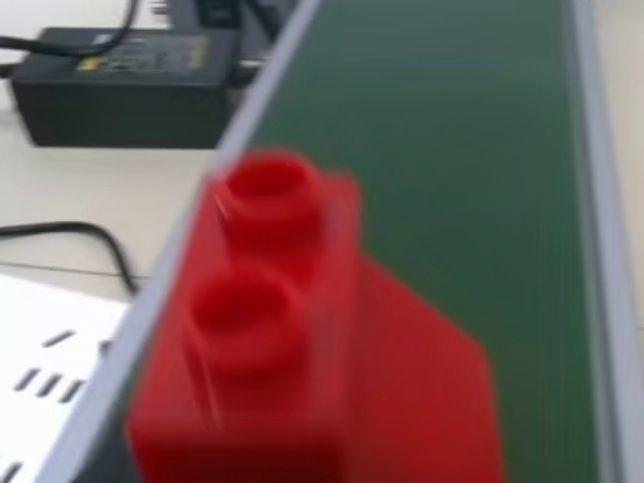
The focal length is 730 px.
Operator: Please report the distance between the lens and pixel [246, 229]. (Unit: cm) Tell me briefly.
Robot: 7.1 centimetres, roughly.
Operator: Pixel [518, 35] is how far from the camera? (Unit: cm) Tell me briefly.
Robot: Estimated at 23.6 centimetres.
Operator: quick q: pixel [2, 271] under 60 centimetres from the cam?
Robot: yes
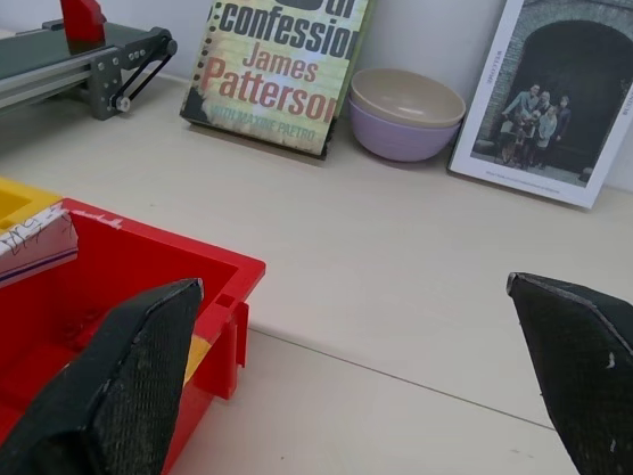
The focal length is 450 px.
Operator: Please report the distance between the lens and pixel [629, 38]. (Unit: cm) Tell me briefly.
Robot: 46.8 centimetres, roughly.
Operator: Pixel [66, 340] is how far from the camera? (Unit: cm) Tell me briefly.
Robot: Estimated at 24.9 centimetres.
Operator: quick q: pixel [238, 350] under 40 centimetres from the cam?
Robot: yes
